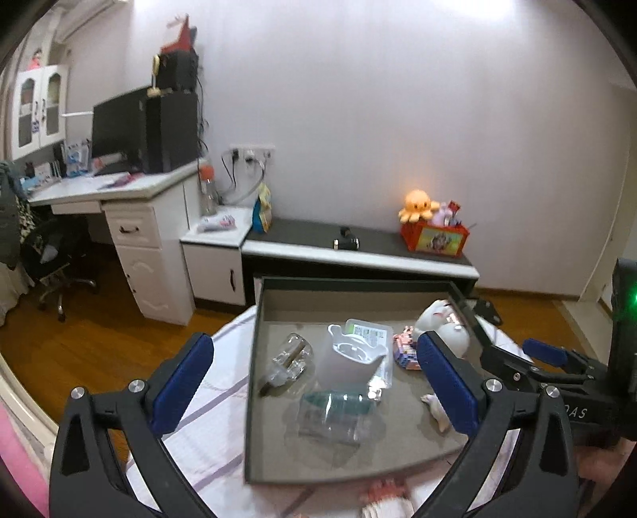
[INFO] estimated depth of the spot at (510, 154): 101.5 centimeters.
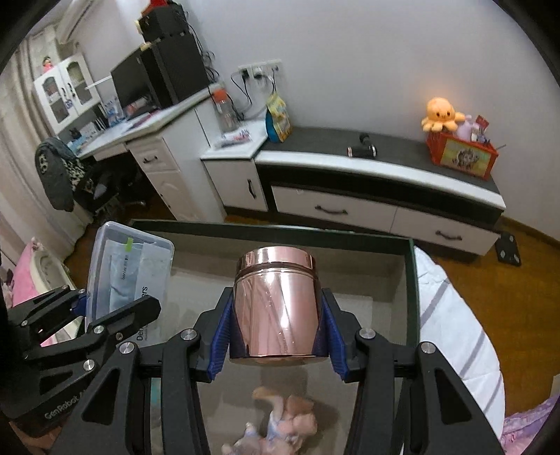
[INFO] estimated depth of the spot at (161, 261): 13.3 centimeters.
